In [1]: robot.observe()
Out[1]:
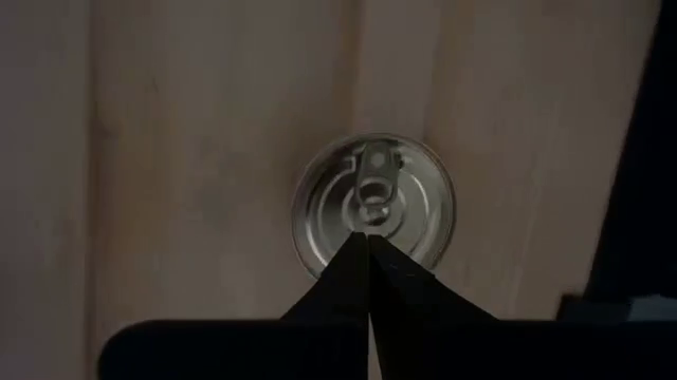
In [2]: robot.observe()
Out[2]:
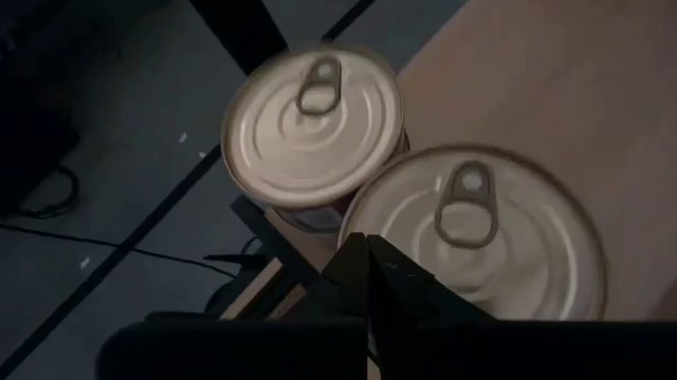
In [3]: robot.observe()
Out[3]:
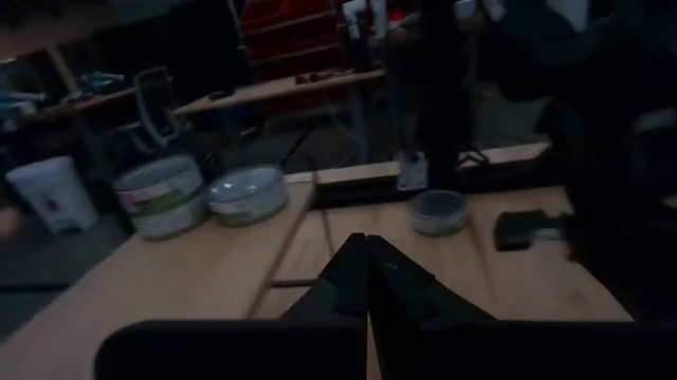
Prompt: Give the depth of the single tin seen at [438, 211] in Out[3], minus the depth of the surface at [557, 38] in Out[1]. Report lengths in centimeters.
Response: 29.4 cm

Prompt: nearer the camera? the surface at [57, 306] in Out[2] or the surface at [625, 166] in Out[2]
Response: The surface at [625, 166] in Out[2]

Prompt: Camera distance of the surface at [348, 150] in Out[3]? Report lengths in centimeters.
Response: 298.2 cm

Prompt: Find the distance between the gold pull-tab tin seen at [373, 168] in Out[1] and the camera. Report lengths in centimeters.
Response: 19.8 cm

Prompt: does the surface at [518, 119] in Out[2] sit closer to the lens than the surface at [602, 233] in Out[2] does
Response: No

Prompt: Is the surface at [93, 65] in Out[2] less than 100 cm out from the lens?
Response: No

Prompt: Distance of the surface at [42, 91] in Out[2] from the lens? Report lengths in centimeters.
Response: 177.8 cm

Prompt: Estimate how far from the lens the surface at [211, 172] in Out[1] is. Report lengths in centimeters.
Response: 19.1 cm

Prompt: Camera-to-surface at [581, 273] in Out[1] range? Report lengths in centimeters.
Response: 24.9 cm

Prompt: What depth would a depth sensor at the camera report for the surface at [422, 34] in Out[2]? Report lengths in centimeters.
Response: 124.4 cm

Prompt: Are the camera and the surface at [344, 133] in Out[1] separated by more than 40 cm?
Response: No

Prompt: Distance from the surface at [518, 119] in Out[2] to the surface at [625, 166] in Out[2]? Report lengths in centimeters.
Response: 6.2 cm

